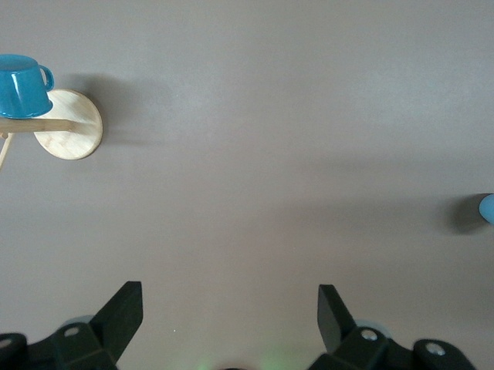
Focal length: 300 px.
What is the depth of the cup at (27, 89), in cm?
42.8
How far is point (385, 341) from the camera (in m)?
0.104
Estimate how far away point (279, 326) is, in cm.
65.2
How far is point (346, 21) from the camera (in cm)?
52.3
